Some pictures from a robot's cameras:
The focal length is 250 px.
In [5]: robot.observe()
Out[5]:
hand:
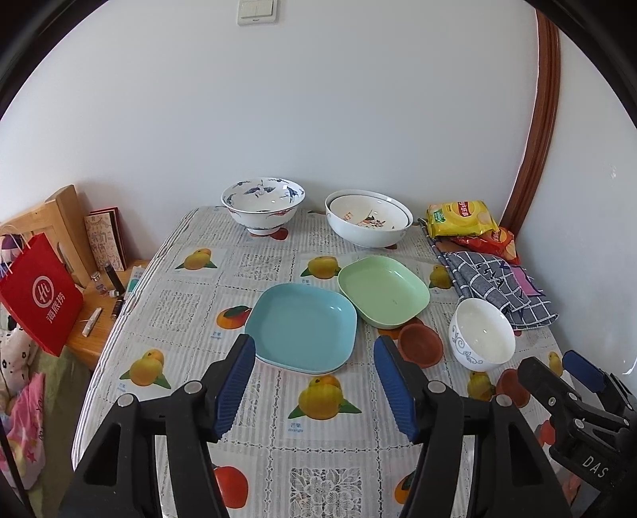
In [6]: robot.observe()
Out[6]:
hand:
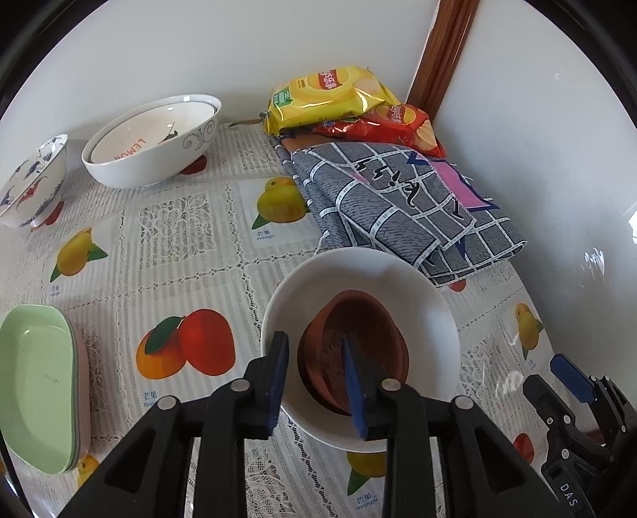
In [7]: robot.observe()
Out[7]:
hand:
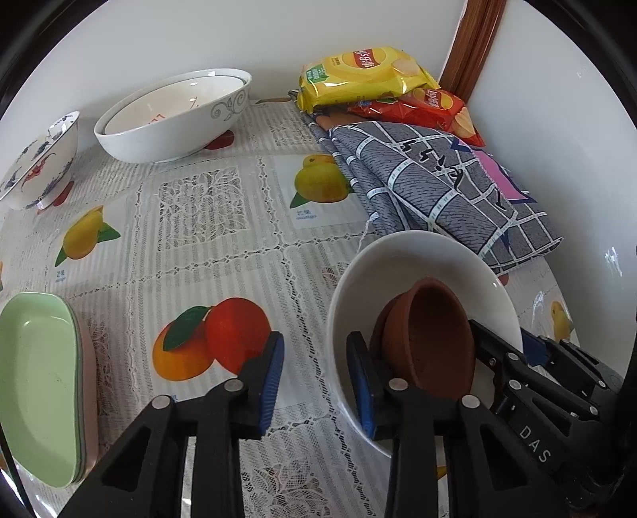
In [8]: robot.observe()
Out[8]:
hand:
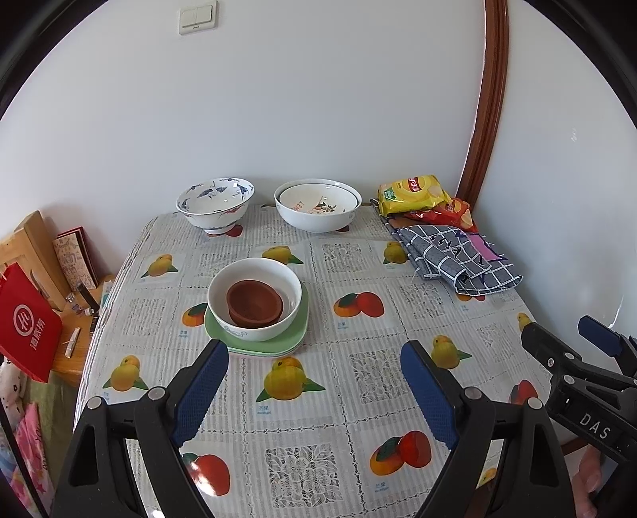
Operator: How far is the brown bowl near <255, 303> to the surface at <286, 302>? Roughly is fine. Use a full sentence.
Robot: The Euclidean distance from the brown bowl near <255, 303> to the surface at <286, 302> measures 4cm.
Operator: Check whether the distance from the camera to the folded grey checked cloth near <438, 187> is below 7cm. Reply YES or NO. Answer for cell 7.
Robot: NO
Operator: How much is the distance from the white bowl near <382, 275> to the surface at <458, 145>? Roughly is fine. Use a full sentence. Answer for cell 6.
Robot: Between the white bowl near <382, 275> and the surface at <458, 145>, the distance is 46cm.
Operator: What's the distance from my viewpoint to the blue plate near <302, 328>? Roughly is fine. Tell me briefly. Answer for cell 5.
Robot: The depth of the blue plate near <302, 328> is 35cm.
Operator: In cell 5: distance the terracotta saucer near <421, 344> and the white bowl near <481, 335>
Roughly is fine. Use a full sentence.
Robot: Taking depth into account, the terracotta saucer near <421, 344> and the white bowl near <481, 335> are 13cm apart.
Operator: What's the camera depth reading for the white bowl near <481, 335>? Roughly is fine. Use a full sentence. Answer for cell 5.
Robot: The white bowl near <481, 335> has a depth from the camera of 34cm.
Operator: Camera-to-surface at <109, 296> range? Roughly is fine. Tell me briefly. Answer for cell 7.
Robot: Measured from the camera, the surface at <109, 296> is 14cm away.
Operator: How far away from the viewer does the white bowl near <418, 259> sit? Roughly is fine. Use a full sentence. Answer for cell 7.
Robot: The distance between the lens and the white bowl near <418, 259> is 13cm.
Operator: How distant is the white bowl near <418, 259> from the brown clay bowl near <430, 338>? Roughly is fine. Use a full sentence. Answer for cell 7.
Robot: The 3D distance between the brown clay bowl near <430, 338> and the white bowl near <418, 259> comes to 5cm.
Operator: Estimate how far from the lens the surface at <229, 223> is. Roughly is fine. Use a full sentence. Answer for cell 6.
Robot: The estimated depth of the surface at <229, 223> from the camera is 23cm.
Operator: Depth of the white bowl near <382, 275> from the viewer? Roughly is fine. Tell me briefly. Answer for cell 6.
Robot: The white bowl near <382, 275> sits 16cm from the camera.
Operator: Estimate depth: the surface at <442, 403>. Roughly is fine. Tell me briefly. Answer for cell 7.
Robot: Measured from the camera, the surface at <442, 403> is 7cm away.
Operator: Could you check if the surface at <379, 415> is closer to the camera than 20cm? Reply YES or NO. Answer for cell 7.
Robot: YES
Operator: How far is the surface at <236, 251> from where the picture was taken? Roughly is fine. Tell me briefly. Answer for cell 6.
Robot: From the lens, the surface at <236, 251> is about 21cm away.
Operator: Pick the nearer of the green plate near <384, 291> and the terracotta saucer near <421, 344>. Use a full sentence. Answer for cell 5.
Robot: Between the green plate near <384, 291> and the terracotta saucer near <421, 344>, the lens is nearest to the terracotta saucer.
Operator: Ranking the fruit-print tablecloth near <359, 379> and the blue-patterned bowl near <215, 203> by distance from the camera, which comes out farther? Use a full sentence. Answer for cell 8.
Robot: Of the fruit-print tablecloth near <359, 379> and the blue-patterned bowl near <215, 203>, the more distant from the viewpoint is the blue-patterned bowl.
